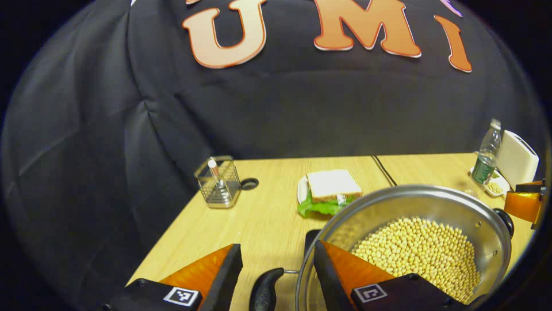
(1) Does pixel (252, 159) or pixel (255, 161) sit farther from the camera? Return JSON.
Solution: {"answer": "pixel (252, 159)"}
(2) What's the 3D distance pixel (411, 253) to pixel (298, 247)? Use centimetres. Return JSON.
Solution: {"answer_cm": 19.1}
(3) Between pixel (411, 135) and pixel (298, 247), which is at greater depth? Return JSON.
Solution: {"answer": "pixel (411, 135)"}
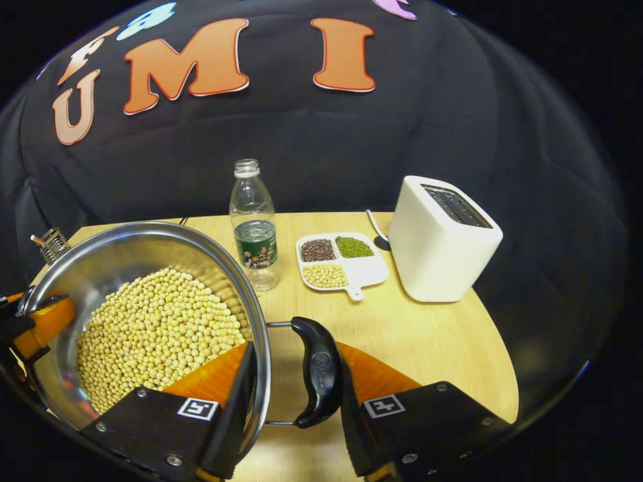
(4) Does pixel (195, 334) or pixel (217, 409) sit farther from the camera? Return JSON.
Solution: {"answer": "pixel (195, 334)"}
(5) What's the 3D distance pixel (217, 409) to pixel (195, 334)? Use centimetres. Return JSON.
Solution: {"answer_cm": 11.6}
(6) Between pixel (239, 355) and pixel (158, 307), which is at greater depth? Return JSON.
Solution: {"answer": "pixel (158, 307)"}
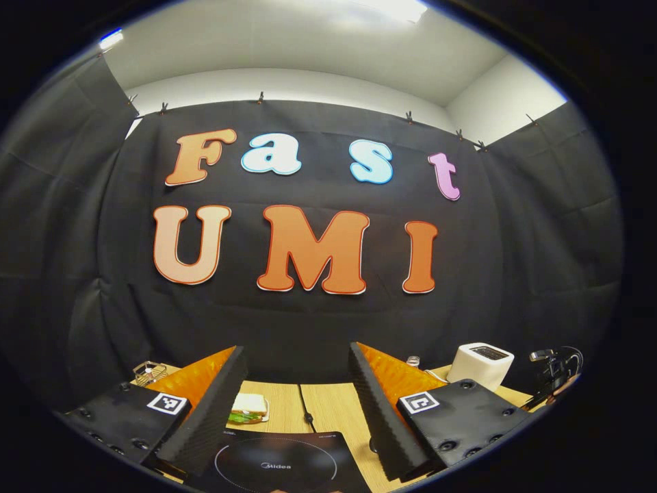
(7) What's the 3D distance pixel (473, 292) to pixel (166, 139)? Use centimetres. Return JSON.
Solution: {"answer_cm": 151.1}
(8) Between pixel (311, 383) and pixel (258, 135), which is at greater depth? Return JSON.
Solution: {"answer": "pixel (258, 135)"}
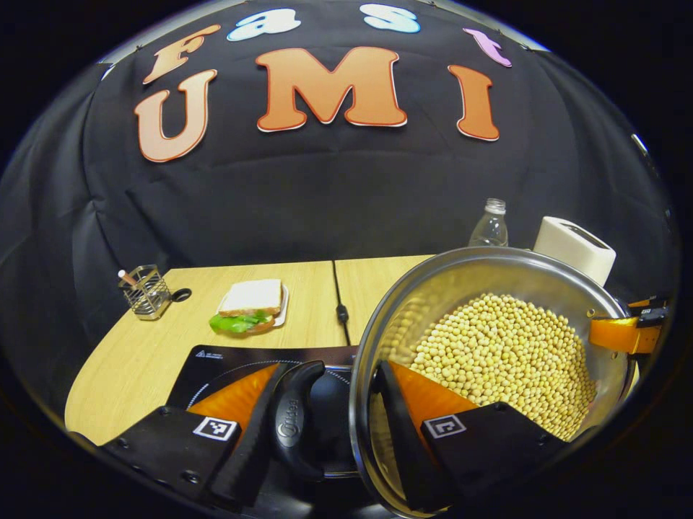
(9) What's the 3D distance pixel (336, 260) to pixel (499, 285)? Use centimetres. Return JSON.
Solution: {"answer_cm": 41.5}
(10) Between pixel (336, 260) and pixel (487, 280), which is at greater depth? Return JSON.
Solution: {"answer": "pixel (336, 260)"}
